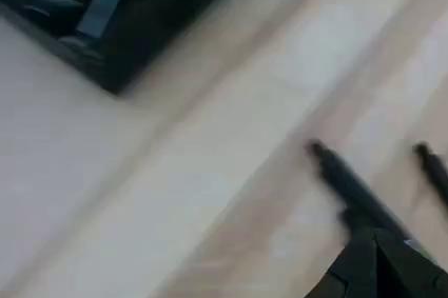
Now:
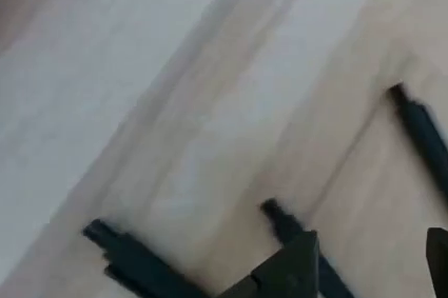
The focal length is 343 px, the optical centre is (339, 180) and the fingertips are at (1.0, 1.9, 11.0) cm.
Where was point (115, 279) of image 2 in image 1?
[320, 179]
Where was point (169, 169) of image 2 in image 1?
[357, 116]
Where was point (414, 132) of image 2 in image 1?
out of view
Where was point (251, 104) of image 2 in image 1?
[407, 83]
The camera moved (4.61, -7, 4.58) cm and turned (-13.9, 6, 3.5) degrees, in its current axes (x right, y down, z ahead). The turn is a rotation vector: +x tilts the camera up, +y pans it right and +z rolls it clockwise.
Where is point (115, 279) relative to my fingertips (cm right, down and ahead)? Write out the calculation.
Same point in image 1: (320, 179)
Lens distortion: small
Without the rotation = (320, 179) rotated by (13.9, -6, -3.5) degrees = (280, 96)
Parallax in y = 96 - 279 = -183 px
Pixels from centre = 96 - 180 = -84 px
Depth = (focal length × move down - pixels from centre × move ahead) / parallax = (343 × (-7) - (-84) × 4.58) / (-183) = (-2401 - (-384.72)) / (-183) = -2016.28 / (-183) = 11.0 cm
Right of the camera = (x - centre x) × depth / focal length = (115 - 339) × 11.0 / 343 = -7.2 cm
Down from the camera = (y - centre y) × depth / focal length = (279 - 180) × 11.0 / 343 = 3.2 cm
From the fingertips = (right, down, depth) - fingertips = (-7.2, 3.2, 11.0) - (1.0, 1.9, 11.0) = (-8.2, 1.3, 0.0) cm
Between the fingers? no
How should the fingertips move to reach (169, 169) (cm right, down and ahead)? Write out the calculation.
Same point in image 1: (357, 116)
Lens distortion: small
Without the rotation = (357, 116) rotated by (13.9, -6, -3.5) degrees = (314, 24)
Parallax in x = 314 - 169 = 145 px
Pixels from centre = 314 - 339 = -25 px
Depth = (focal length × move right - pixels from centre × move ahead) / parallax = (343 × 4.61 - (-25) × 4.58) / 145 = (1581.23 - (-114.5)) / 145 = 1695.73 / 145 = 11.7 cm
Right of the camera = (x - centre x) × depth / focal length = (169 - 339) × 11.7 / 343 = -5.8 cm
Down from the camera = (y - centre y) × depth / focal length = (169 - 180) × 11.7 / 343 = -0.4 cm
From the fingertips = (right, down, depth) - fingertips = (-5.8, -0.4, 11.7) - (1.0, 1.9, 11.0) = (-6.8, -2.3, 0.7) cm
Between the fingers? no
